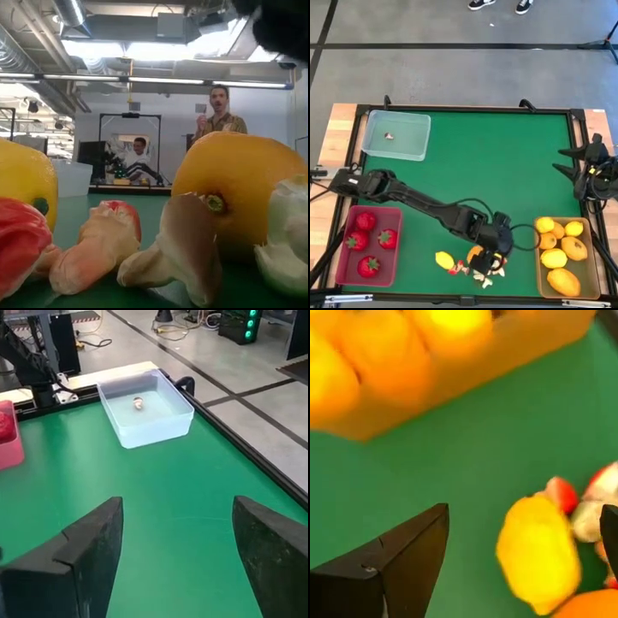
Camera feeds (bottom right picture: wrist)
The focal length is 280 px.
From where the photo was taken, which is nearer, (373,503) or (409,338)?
(409,338)

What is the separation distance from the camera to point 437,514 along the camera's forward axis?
0.304 feet

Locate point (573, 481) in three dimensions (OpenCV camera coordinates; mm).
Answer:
(83, 13, 200)

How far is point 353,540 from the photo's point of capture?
229mm

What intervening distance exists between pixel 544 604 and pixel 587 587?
0.159 ft

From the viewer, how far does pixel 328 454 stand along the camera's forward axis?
0.257m

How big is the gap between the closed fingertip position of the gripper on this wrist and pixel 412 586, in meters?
0.052

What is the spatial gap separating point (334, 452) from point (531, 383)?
18.1 centimetres

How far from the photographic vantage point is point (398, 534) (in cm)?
7.8

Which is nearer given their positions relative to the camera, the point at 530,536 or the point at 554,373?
the point at 530,536

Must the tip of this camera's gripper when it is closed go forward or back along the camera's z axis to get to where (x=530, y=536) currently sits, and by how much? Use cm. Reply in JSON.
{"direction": "forward", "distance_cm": 4.8}

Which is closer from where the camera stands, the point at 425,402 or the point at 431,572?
the point at 431,572

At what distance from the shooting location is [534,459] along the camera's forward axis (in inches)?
8.36

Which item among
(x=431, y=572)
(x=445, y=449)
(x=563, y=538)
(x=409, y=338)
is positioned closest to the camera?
(x=431, y=572)

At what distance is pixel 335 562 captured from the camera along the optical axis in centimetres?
6.4

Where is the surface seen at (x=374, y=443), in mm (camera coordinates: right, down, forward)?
(-75, -18, 250)

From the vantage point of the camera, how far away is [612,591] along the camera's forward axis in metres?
0.154

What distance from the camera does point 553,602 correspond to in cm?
14.9

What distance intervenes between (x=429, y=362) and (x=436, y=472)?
8.3 cm

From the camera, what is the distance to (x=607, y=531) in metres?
0.095

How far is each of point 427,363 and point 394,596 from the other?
166 mm

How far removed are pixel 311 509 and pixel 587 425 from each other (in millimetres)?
236

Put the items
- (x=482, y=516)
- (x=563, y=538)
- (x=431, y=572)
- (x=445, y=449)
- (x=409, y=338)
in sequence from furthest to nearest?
1. (x=445, y=449)
2. (x=482, y=516)
3. (x=409, y=338)
4. (x=563, y=538)
5. (x=431, y=572)

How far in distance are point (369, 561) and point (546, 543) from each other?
113 millimetres

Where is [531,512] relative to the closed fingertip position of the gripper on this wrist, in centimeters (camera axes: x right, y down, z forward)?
(1.5, 0.9, 5.5)

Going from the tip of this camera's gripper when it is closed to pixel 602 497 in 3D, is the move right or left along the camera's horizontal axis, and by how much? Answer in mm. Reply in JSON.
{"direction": "right", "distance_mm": 69}

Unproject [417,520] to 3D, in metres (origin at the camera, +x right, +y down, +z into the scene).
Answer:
(-0.014, 0.017, 0.087)
